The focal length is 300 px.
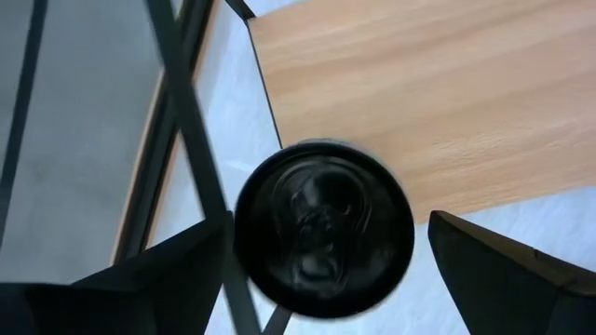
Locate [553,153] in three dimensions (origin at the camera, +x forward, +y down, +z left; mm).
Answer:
(217, -13, -184)

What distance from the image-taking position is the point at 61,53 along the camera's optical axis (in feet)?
4.145

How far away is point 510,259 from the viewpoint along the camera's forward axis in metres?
0.069

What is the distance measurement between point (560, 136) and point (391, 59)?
13.3 cm

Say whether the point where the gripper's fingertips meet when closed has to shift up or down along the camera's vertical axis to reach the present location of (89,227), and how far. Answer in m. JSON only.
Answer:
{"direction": "down", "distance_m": 0.226}

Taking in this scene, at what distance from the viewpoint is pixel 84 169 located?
1.277m

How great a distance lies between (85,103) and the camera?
1260mm

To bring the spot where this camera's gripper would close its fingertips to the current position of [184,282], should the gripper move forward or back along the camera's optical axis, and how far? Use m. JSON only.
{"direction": "back", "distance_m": 0.038}

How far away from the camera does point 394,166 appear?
23.8 centimetres

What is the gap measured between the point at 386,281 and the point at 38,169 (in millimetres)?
1710

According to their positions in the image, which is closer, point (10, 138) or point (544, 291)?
point (544, 291)

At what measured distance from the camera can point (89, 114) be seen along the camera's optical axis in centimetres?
125.8

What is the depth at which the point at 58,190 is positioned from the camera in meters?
1.310

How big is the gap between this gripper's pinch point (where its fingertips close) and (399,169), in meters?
0.146

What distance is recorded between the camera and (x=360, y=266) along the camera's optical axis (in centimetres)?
9.4

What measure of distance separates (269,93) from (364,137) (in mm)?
86

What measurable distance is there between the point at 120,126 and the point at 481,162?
134.2cm

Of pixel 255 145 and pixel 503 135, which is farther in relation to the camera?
pixel 255 145

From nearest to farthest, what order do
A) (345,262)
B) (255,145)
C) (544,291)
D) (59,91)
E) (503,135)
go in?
(544,291), (345,262), (503,135), (255,145), (59,91)

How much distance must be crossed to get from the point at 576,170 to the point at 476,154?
6.8 centimetres

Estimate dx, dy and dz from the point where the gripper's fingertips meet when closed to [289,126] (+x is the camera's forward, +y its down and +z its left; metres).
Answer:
(0.141, -0.056, 0.020)

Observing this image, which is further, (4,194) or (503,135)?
(4,194)

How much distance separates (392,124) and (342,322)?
205 millimetres

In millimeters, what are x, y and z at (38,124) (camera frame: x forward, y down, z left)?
(1307, -205, 1148)

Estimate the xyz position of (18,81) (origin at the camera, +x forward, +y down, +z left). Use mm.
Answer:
(1335, -400, 1262)

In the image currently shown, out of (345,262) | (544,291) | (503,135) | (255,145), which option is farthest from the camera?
(255,145)

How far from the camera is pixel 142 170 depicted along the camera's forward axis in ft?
1.051
